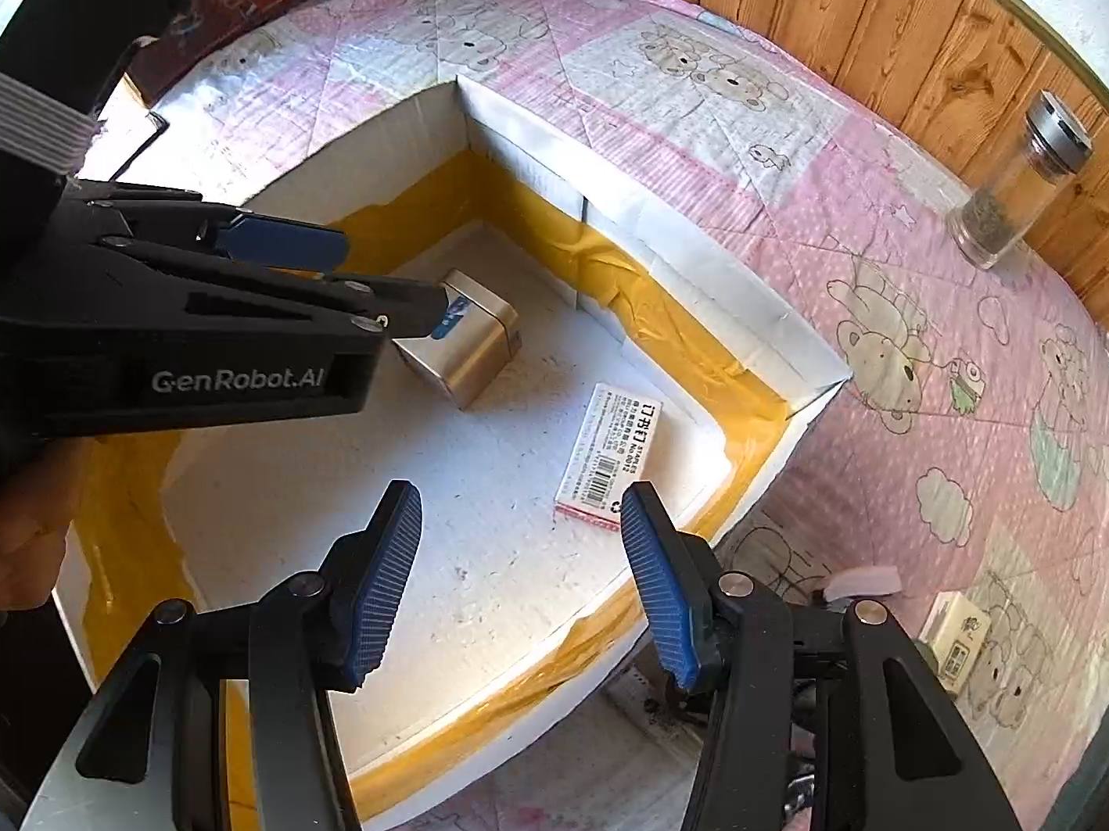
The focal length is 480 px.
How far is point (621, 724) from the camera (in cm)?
20.2
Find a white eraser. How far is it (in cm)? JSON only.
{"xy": [860, 579], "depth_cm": 20.9}
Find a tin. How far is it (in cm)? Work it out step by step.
Position in the image: (473, 346)
Edge pixels: (431, 381), (496, 294)
Size in the image = sqrt((496 - 431)^2 + (381 - 294)^2) = 109 px
Real size ≈ 5.8 cm
Distance = focal length * real size / size in the image = 480 * 5.8 / 109 = 25.5 cm
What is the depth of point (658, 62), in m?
0.408
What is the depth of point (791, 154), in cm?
35.4
